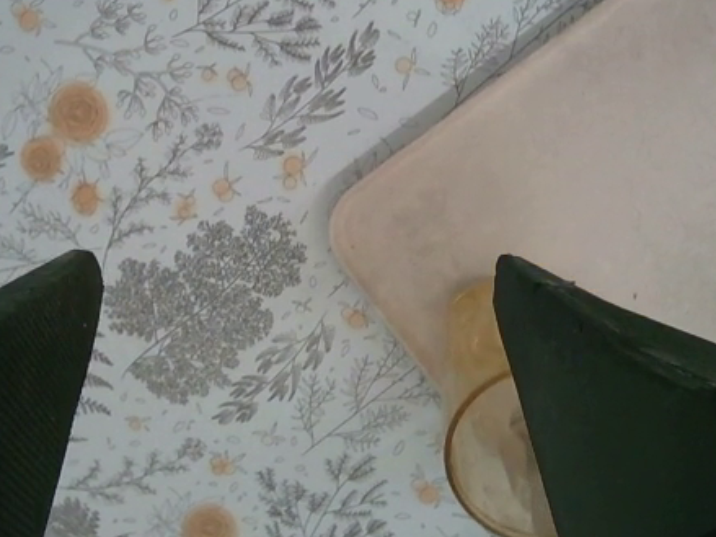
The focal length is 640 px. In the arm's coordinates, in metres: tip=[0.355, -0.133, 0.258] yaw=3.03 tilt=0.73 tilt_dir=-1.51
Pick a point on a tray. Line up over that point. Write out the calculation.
Tray: at (654, 119)
Spot straight below the gripper: (358, 156)
Gap right in the image ≈ 0.167 m
Gap up in the image ≈ 0.024 m
Image right, in the arm's axes = (cos(yaw), sin(yaw)) = (cos(3.03), sin(3.03)) = (-0.994, 0.111)
Image up, in the arm's axes = (-sin(yaw), cos(yaw)) = (-0.111, -0.994)
Move = gap right × image right + gap up × image up = 0.167 × (-0.994, 0.111) + 0.024 × (-0.111, -0.994) = (-0.169, -0.005) m
Goal = tip + move = (0.355, -0.133) + (-0.169, -0.005) = (0.186, -0.138) m
Length of the move = √((-0.169)² + (-0.005)²) = 0.169 m
Lined up to begin with (within 0.02 m)? 0.169 ≥ 0.02, so no
